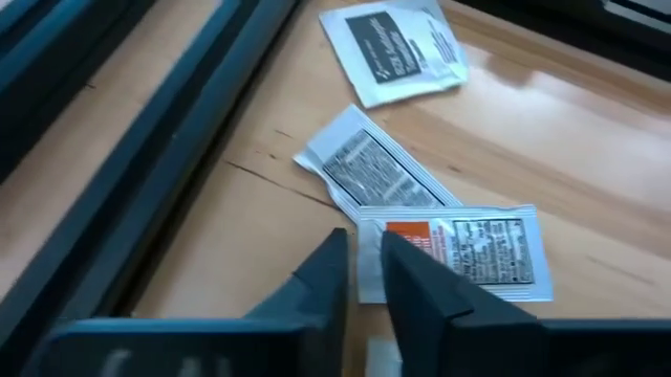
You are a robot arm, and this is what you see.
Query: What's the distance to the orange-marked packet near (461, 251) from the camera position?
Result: The camera is 10.3cm from the orange-marked packet near (461, 251).
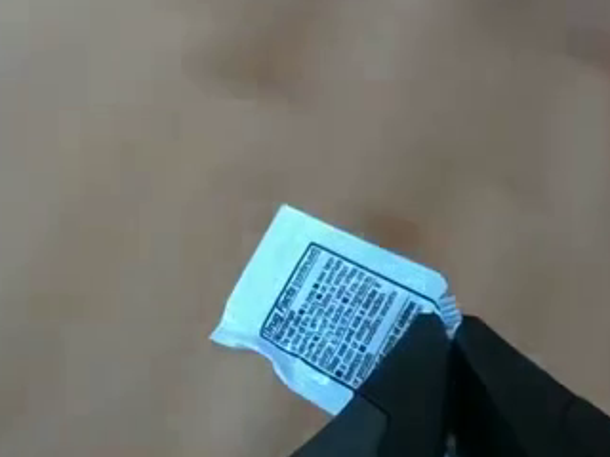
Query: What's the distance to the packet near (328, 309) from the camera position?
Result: The camera is 11.0cm from the packet near (328, 309).
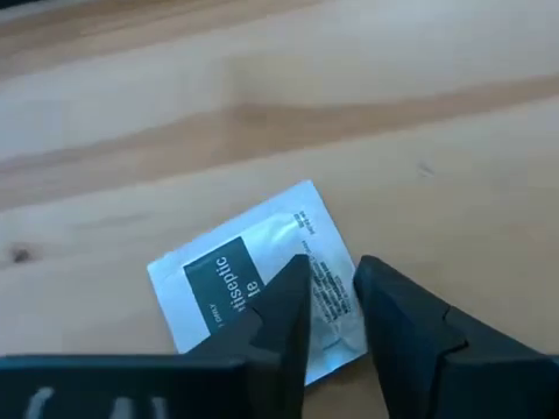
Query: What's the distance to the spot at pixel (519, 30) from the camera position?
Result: The camera is 8.7cm from the spot at pixel (519, 30).
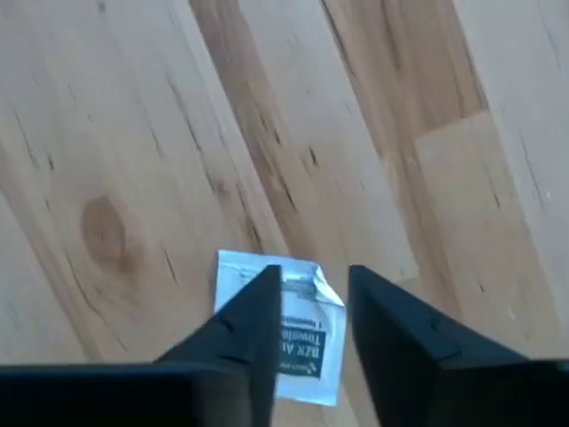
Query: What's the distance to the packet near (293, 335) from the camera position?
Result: The camera is 14.7cm from the packet near (293, 335).
